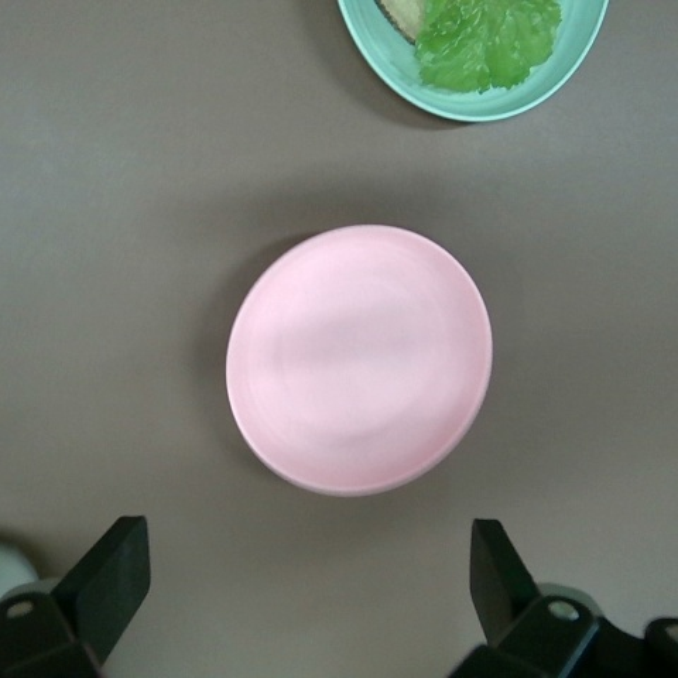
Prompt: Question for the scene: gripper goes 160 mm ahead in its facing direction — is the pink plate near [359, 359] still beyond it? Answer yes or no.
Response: yes

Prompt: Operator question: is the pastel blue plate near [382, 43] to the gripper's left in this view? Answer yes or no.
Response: no

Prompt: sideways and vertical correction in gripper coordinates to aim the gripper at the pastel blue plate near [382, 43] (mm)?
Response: right by 36 mm / up by 244 mm

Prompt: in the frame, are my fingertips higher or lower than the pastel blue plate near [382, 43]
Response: lower

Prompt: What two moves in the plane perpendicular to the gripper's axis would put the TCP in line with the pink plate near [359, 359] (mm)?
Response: right by 22 mm / up by 29 mm

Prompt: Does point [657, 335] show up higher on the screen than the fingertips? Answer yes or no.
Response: yes

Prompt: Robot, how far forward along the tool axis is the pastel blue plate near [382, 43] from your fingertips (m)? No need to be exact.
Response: about 0.22 m

